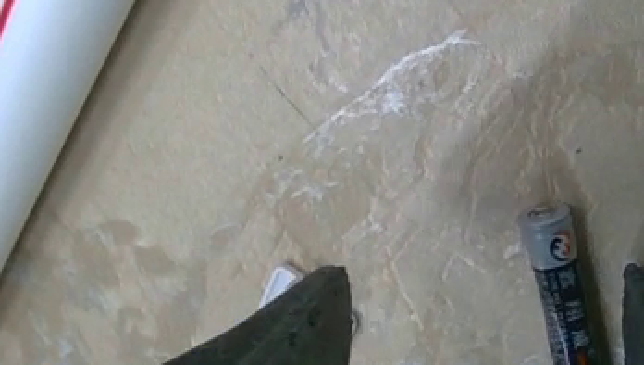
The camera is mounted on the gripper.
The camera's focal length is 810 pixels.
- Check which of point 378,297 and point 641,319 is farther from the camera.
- point 378,297
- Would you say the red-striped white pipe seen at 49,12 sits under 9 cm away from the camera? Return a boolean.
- false
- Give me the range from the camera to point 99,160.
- 22.5 cm
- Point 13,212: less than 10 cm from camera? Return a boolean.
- false
